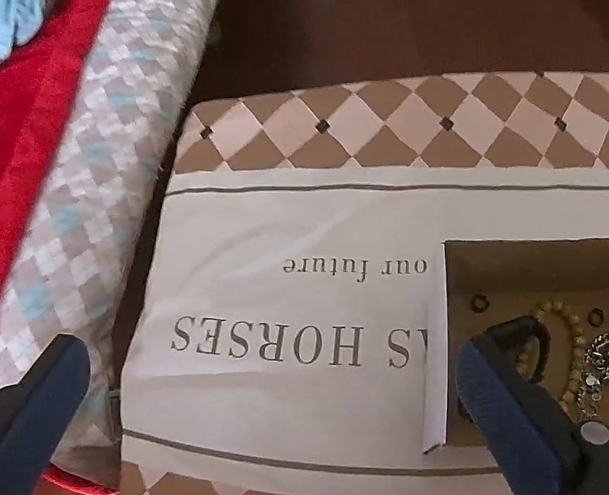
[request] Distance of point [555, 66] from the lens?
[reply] 1.061 m, roughly.
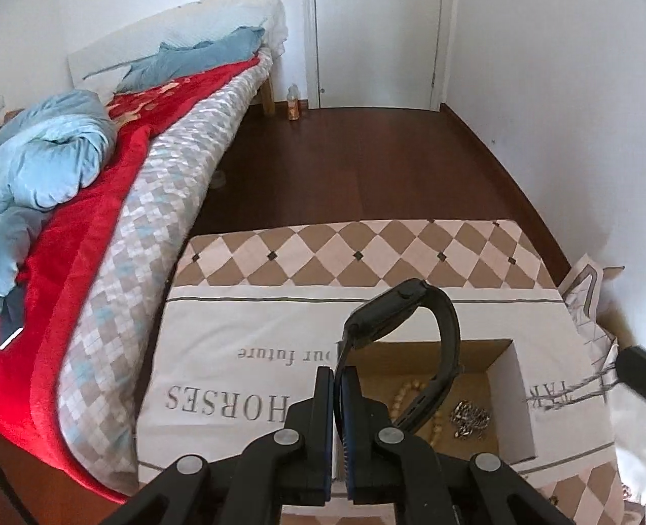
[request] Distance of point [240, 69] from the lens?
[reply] 1.197 m, roughly.
